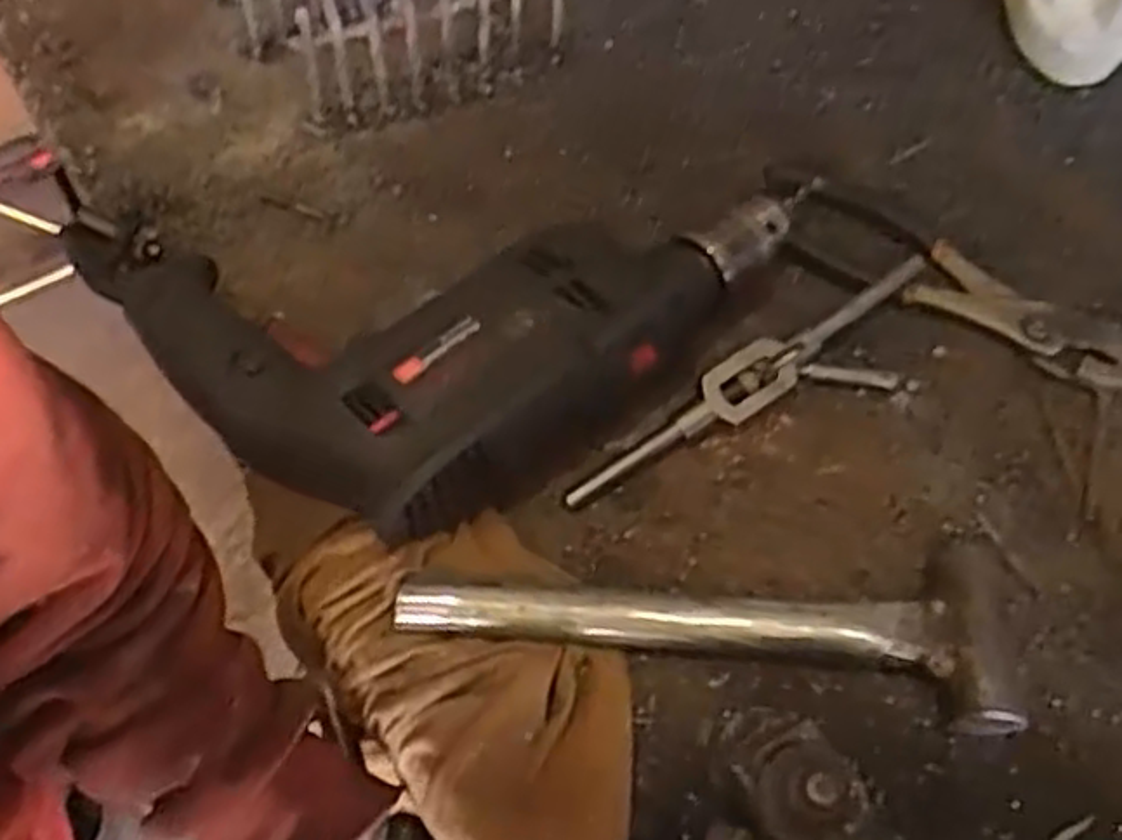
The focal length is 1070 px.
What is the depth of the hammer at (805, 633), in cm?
44.0
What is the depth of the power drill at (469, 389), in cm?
50.3
